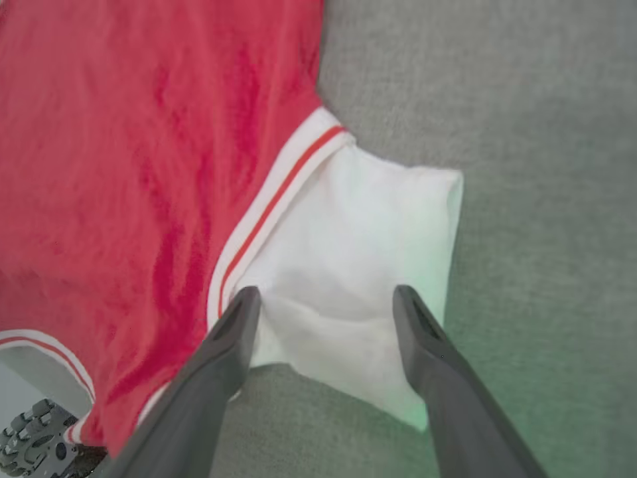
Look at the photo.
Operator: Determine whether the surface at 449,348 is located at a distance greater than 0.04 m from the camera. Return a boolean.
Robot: True
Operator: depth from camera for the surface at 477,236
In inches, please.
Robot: Depth: 4.8 in.
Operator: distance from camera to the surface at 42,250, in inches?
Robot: I'd say 7.5 in.
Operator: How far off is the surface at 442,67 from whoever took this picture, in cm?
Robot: About 13.3 cm from the camera.
